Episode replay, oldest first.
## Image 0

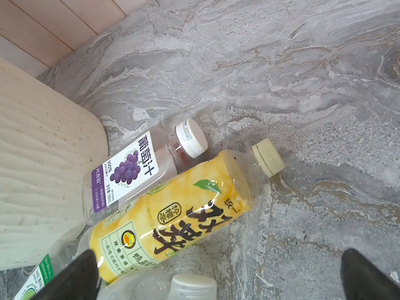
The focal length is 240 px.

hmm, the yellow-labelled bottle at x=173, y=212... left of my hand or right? Left.
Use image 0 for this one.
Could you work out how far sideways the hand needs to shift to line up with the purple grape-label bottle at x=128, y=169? 9.9 cm left.
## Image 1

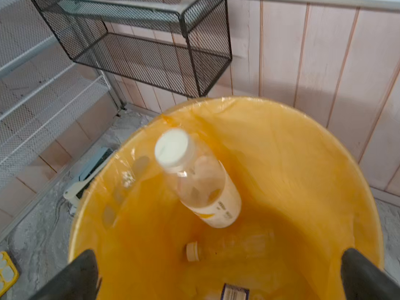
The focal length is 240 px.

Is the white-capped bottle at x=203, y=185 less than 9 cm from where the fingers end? No.
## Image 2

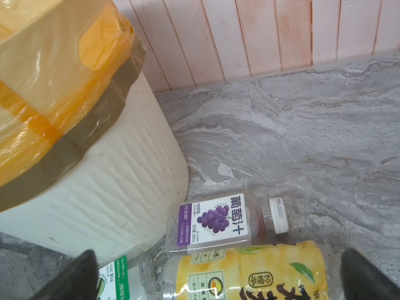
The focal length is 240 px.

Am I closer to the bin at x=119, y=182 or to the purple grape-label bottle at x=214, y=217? The bin.
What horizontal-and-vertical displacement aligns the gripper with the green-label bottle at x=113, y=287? 12.5 cm left and 21.3 cm down.
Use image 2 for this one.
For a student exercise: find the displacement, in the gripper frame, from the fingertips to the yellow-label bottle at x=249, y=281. 3.4 cm right, 15.3 cm down and 8.9 cm forward.
